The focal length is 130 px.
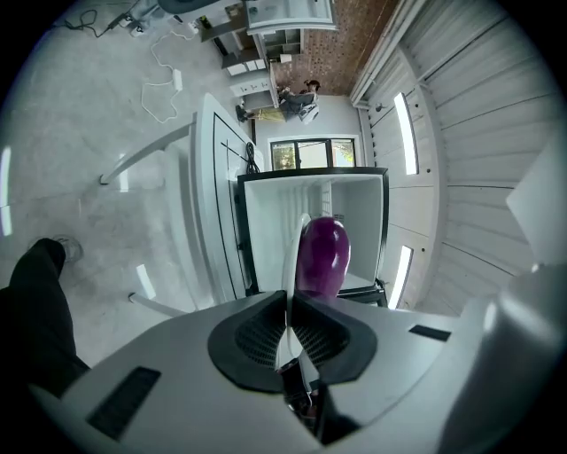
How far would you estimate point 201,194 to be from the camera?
268 mm

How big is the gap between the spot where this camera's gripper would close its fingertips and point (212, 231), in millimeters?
265

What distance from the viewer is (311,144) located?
3.06 metres

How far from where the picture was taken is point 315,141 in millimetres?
3021

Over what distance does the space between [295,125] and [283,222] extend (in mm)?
3308

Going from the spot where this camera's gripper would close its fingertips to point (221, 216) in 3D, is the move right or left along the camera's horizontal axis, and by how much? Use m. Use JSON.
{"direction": "left", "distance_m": 0.181}

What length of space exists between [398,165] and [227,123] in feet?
9.63

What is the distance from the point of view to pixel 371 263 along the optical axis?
0.43 metres

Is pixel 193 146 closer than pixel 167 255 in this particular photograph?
Yes

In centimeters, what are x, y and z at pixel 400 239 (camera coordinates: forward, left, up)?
(211.0, -219.0, -27.1)

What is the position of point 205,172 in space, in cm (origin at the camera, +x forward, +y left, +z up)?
(27.5, 18.9, 12.5)

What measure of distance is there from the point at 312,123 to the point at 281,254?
11.408 ft

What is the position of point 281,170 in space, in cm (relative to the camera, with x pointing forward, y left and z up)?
(36.8, 1.5, 15.9)

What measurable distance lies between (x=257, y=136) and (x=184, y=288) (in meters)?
3.57

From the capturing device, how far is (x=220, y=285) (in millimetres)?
308

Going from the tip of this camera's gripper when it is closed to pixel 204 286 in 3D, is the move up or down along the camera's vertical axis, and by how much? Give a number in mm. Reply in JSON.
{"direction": "down", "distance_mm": 176}

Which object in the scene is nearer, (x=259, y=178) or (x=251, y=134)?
(x=259, y=178)

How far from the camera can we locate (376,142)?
252.9cm

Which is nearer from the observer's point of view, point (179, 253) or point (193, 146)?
point (193, 146)

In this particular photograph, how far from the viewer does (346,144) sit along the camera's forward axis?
2.98 m

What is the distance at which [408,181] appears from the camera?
1.77 m

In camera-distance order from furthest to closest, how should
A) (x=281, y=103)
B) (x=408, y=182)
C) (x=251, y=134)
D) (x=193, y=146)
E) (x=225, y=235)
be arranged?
(x=251, y=134)
(x=281, y=103)
(x=408, y=182)
(x=225, y=235)
(x=193, y=146)

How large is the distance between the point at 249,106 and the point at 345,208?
3.08 meters

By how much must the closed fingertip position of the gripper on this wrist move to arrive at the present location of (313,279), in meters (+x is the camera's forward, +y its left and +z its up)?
(0.003, -0.015, 0.006)

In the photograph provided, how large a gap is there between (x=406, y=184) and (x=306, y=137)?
239.7 cm

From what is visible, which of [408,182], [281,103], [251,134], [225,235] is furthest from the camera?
[251,134]

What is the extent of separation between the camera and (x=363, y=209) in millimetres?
458
